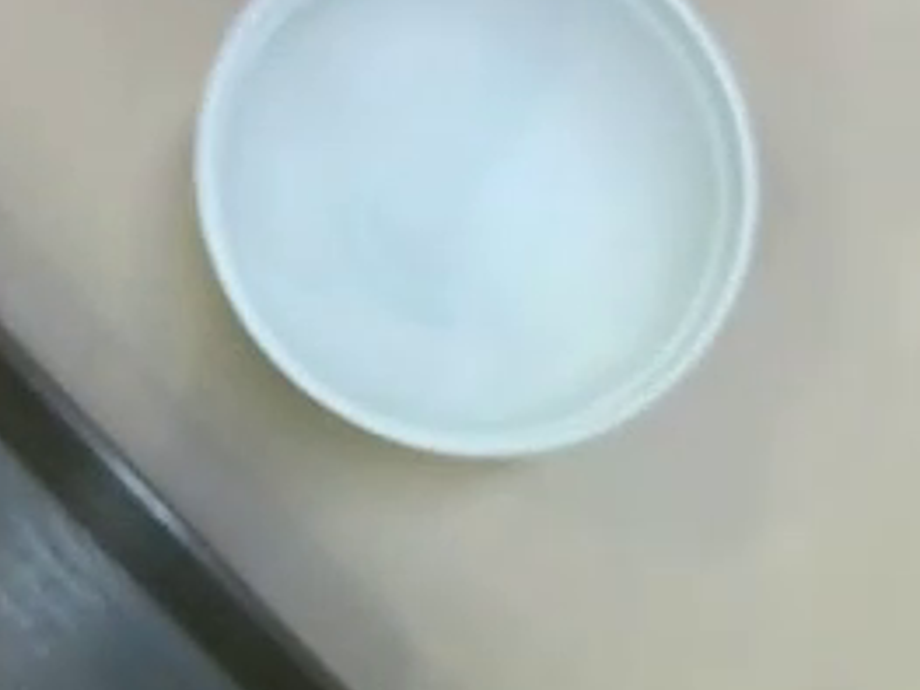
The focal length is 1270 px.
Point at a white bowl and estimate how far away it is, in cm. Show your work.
Location: (477, 155)
Endpoints: (197, 178), (753, 178)
Size in the image = 753 - 197 = 556 px
Actual size ≈ 11.6 cm
Depth = focal length * actual size / size in the image = 1270 * 11.6 / 556 = 26.5 cm
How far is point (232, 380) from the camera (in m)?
0.288
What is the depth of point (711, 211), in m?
0.257
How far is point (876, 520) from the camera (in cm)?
32.9
